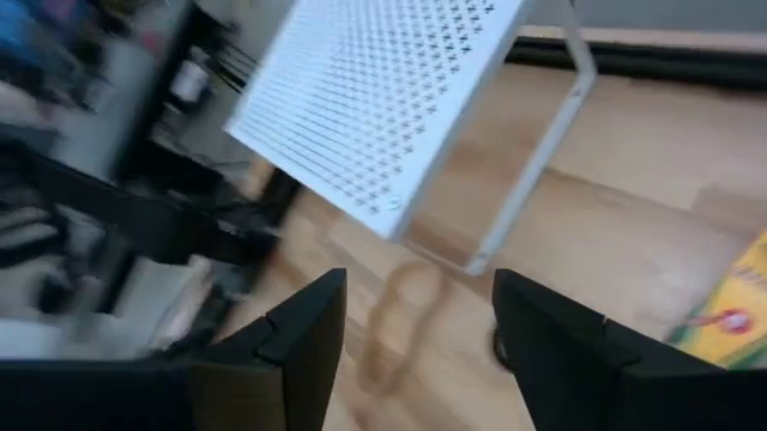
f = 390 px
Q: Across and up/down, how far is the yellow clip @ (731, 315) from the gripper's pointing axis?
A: right: 200 mm, down: 82 mm
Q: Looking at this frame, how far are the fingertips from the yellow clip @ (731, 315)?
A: 239 mm
